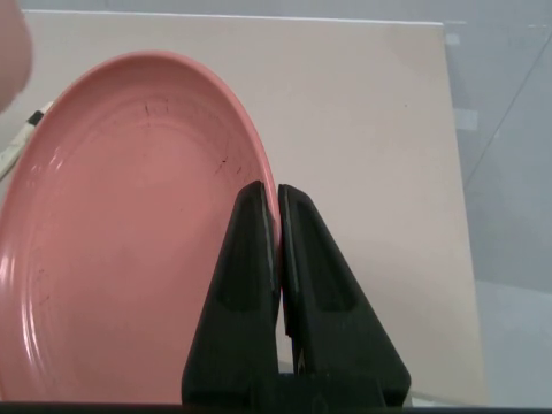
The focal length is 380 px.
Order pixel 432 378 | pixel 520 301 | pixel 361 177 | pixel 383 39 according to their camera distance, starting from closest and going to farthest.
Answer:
pixel 432 378 → pixel 361 177 → pixel 383 39 → pixel 520 301

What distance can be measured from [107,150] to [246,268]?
0.414ft

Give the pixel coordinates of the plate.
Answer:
(119,230)

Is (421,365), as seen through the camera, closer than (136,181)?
No

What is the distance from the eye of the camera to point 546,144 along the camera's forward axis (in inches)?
31.09

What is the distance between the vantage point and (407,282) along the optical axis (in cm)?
37.0

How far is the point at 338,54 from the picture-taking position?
618mm

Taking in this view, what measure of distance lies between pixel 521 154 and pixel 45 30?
3.345ft

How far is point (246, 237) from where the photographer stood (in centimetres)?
10.0

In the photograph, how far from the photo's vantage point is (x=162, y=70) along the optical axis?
158 millimetres

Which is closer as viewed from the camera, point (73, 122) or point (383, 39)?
point (73, 122)

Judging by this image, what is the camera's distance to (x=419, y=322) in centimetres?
34.4

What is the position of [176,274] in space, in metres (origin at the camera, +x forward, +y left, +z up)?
(0.154, 0.042, -0.028)

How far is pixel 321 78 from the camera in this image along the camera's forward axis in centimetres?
58.7

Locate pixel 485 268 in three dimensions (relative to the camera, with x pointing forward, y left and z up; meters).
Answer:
(1.152, -0.612, -0.181)

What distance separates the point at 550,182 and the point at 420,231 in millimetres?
637

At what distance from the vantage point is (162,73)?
159 millimetres

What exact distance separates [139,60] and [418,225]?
0.34 metres
